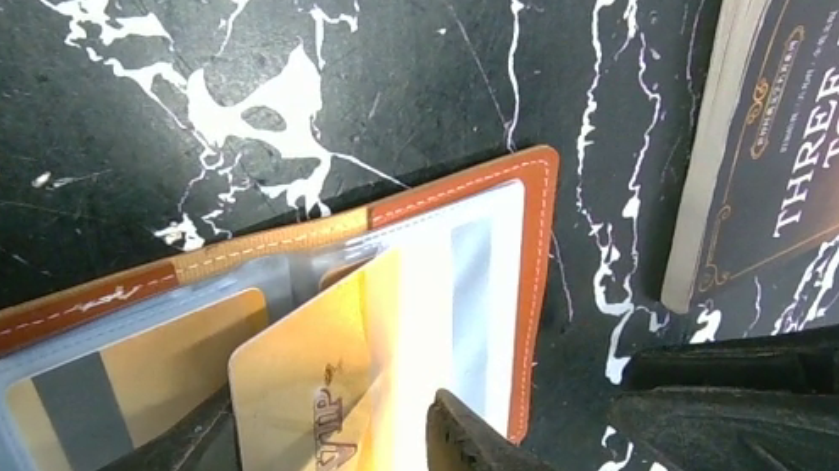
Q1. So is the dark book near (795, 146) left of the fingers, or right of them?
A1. right

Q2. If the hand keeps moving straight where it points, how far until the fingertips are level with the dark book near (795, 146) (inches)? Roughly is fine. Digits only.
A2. 4

